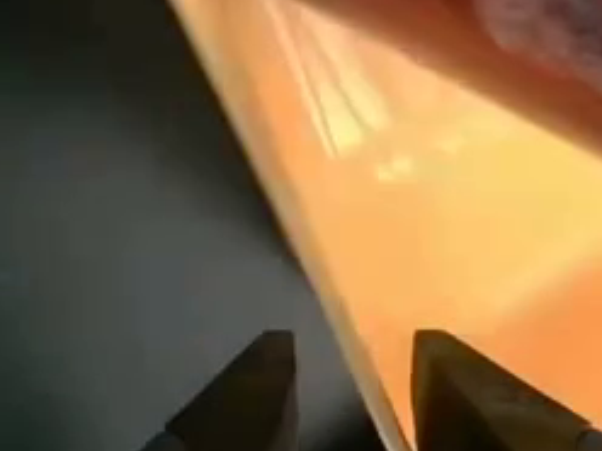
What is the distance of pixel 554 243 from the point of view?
19.6cm

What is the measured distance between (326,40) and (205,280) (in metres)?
0.052

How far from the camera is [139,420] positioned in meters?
0.164

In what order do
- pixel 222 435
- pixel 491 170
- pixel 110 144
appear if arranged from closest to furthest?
pixel 222 435 < pixel 110 144 < pixel 491 170

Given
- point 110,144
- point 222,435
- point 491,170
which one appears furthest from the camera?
point 491,170

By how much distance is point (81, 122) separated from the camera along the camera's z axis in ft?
0.437

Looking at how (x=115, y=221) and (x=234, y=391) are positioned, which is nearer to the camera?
(x=234, y=391)

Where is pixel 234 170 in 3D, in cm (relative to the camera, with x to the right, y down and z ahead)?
(-1.3, -1.0, 14.8)

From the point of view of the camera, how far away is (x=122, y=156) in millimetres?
138

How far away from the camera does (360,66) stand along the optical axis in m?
0.147

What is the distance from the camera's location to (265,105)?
0.467 feet

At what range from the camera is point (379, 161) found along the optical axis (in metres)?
0.160

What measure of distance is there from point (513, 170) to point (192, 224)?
74 millimetres

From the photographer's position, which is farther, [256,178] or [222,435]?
[256,178]

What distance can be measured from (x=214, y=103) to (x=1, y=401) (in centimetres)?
7.0

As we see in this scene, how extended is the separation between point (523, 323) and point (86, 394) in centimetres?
10.7

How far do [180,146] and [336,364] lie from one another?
0.213ft

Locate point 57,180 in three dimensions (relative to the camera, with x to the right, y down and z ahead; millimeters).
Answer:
(-42, -8, 136)

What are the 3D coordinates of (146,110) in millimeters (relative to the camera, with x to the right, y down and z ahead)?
(-27, -20, 136)

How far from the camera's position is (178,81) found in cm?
13.7

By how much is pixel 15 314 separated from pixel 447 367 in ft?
0.283

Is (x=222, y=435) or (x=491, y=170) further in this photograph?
(x=491, y=170)

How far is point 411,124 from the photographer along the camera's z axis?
0.159m
